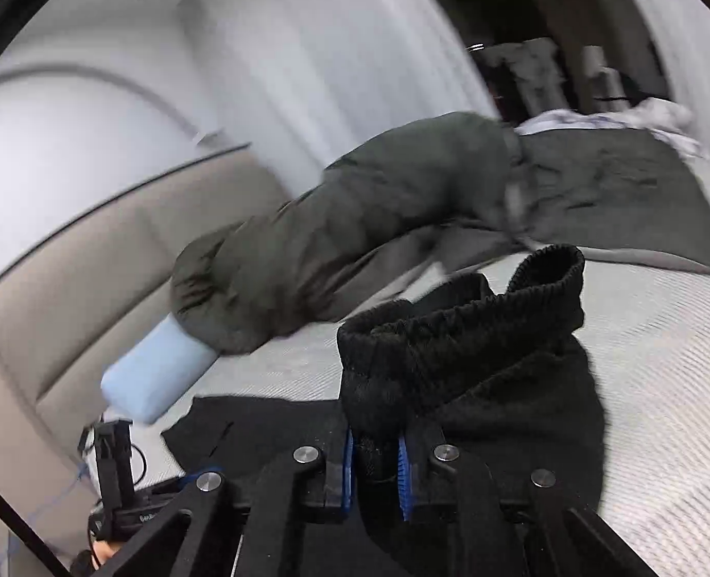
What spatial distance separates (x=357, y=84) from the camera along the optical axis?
1.686m

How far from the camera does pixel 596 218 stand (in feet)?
1.721

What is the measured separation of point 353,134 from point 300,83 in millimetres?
516

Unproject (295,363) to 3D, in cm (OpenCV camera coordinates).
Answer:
(-13.3, 16.4, 68.2)

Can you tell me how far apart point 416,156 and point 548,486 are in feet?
2.752

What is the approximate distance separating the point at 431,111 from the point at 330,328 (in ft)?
4.918

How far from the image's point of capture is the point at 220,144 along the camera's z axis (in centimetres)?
211.9

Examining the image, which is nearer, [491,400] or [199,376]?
[491,400]

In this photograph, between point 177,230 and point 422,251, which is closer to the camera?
point 422,251

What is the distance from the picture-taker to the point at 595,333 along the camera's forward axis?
0.339m

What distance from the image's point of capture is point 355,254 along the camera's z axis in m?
0.795

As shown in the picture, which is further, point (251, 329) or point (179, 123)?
point (179, 123)

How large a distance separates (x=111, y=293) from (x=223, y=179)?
41.43 inches

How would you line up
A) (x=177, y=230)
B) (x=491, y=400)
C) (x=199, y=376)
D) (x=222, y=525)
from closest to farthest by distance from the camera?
(x=222, y=525) < (x=491, y=400) < (x=199, y=376) < (x=177, y=230)

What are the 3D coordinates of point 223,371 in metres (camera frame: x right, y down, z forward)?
(-0.360, 0.220, 0.795)

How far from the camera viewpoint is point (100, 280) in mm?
1038

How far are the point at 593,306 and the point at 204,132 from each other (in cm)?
246.9

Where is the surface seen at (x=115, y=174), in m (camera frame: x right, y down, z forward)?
(-1.409, -0.705, 1.392)

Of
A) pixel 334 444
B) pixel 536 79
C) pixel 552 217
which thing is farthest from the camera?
pixel 536 79

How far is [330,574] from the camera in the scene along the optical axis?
0.216m

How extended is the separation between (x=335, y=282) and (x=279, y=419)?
36.6cm

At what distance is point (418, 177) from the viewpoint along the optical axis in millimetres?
783

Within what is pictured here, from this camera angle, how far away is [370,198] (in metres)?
0.806
